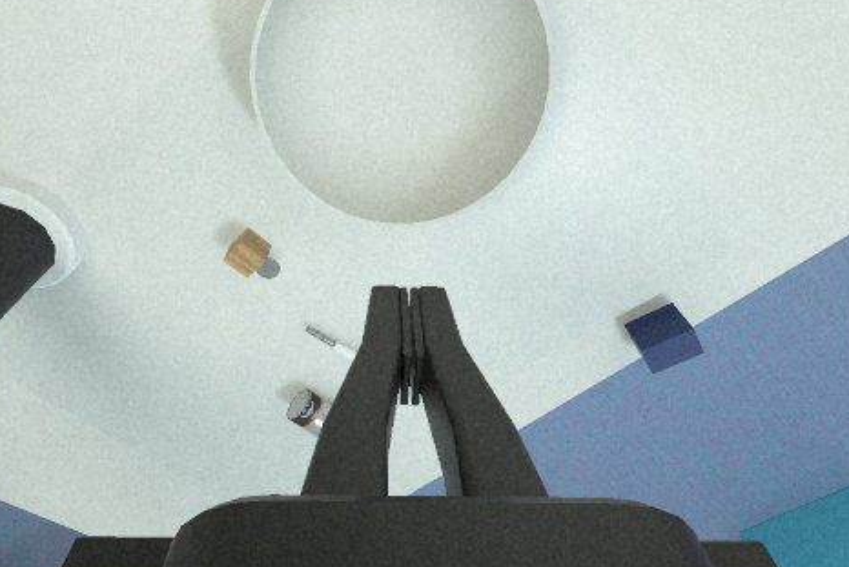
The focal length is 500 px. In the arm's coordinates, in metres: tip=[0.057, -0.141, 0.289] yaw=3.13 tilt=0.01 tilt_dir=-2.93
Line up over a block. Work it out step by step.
Block: pixel (664, 338)
Spot straight below the gripper: (389, 99)
Offset right in the image ≈ 0.240 m
Offset up in the image ≈ -0.185 m
Image right, in the arm's axes = (cos(yaw), sin(yaw)) = (cos(3.13), sin(3.13)) = (-1.000, 0.012)
Image up, in the arm's axes = (-sin(yaw), cos(yaw)) = (-0.012, -1.000)
Move = offset right × image right + offset up × image up = 0.240 × (-1.000, 0.012) + (-0.185) × (-0.012, -1.000) = (-0.238, 0.188) m
Goal = tip + move = (0.057, -0.141) + (-0.238, 0.188) = (-0.181, 0.047) m
Distance to move = √((-0.238)² + 0.188²) = 0.303 m
Lined up before the move (within 0.02 m)? 0.303 ≥ 0.02, so no
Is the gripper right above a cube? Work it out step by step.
Cube: pixel (248, 252)
Spot straight below the gripper: (389, 99)
Offset right in the image ≈ -0.104 m
Offset up in the image ≈ -0.112 m
Image right, in the arm's axes = (cos(yaw), sin(yaw)) = (cos(3.13), sin(3.13)) = (-1.000, 0.012)
Image up, in the arm's axes = (-sin(yaw), cos(yaw)) = (-0.012, -1.000)
Move = offset right × image right + offset up × image up = -0.104 × (-1.000, 0.012) + (-0.112) × (-0.012, -1.000) = (0.105, 0.111) m
Goal = tip + move = (0.057, -0.141) + (0.105, 0.111) = (0.162, -0.030) m
Distance to move = √(0.105² + 0.111²) = 0.153 m
Lined up (within 0.02 m)? 0.153 ≥ 0.02, so no
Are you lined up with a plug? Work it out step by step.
Plug: pixel (332, 343)
Spot straight below the gripper: (389, 99)
Offset right in the image ≈ -0.044 m
Offset up in the image ≈ -0.218 m
Image right, in the arm's axes = (cos(yaw), sin(yaw)) = (cos(3.13), sin(3.13)) = (-1.000, 0.012)
Image up, in the arm's axes = (-sin(yaw), cos(yaw)) = (-0.012, -1.000)
Move = offset right × image right + offset up × image up = -0.044 × (-1.000, 0.012) + (-0.218) × (-0.012, -1.000) = (0.047, 0.217) m
Goal = tip + move = (0.057, -0.141) + (0.047, 0.217) = (0.104, 0.076) m
Distance to move = √(0.047² + 0.217²) = 0.222 m
Lined up (within 0.02 m)? 0.222 ≥ 0.02, so no
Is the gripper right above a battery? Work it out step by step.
Battery: pixel (308, 411)
Spot straight below the gripper: (389, 99)
Offset right in the image ≈ -0.067 m
Offset up in the image ≈ -0.283 m
Image right, in the arm's axes = (cos(yaw), sin(yaw)) = (cos(3.13), sin(3.13)) = (-1.000, 0.012)
Image up, in the arm's axes = (-sin(yaw), cos(yaw)) = (-0.012, -1.000)
Move = offset right × image right + offset up × image up = -0.067 × (-1.000, 0.012) + (-0.283) × (-0.012, -1.000) = (0.070, 0.282) m
Goal = tip + move = (0.057, -0.141) + (0.070, 0.282) = (0.127, 0.141) m
Distance to move = √(0.070² + 0.282²) = 0.291 m
Lined up (within 0.02 m)? 0.291 ≥ 0.02, so no
